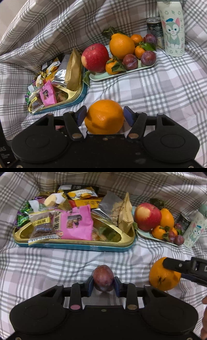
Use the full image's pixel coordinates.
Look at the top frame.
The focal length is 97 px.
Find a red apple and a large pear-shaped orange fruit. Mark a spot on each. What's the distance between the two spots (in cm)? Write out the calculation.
Red apple: at (95, 58), depth ≈ 22.8 cm
Large pear-shaped orange fruit: at (121, 45), depth ≈ 22.2 cm
Gap in the image plane ≈ 7.3 cm
Depth gap = 22.8 - 22.2 = 0.6 cm
Straight-line distance = √(gap in the image plane² + depth gap²) = √(7.3² + 0.6²) = 7.3 cm
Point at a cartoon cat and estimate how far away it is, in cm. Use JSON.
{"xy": [171, 29], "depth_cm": 16.0}
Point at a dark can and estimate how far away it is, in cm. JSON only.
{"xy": [155, 29], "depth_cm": 21.2}
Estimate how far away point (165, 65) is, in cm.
20.8
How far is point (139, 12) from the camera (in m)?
0.21
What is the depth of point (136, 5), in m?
0.19
